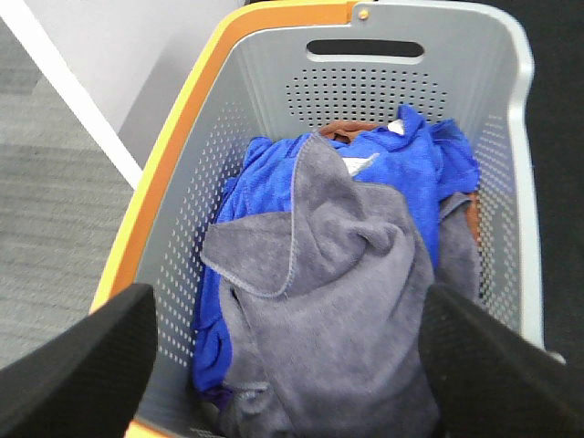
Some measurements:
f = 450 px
- Which one is closer up, the grey perforated basket at (x=365, y=82) or the towel at (x=338, y=302)?
- the towel
- What's the camera depth reading for the brown cloth at (x=342, y=130)?
- 517 mm
- What's the camera depth reading for the bright blue cloth at (x=401, y=164)?
- 456 mm
- Estimate the camera's range to the point at (x=127, y=265).
- 315 mm
- Is the point at (x=433, y=326) nearer the camera than the point at (x=478, y=188) is? Reply YES or NO.
- YES
- The point at (x=559, y=213) or the point at (x=512, y=23), which one's closer?
- the point at (x=512, y=23)
- For this image, determine the depth of the point at (x=271, y=211).
- 427 mm
